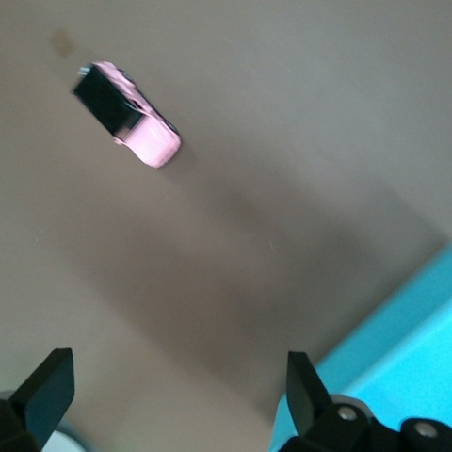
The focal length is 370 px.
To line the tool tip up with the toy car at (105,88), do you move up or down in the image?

up

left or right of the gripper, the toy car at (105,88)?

left

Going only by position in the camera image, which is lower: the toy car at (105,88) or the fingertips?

the fingertips

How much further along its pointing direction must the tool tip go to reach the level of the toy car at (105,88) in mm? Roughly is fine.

250 mm

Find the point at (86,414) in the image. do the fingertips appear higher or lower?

higher

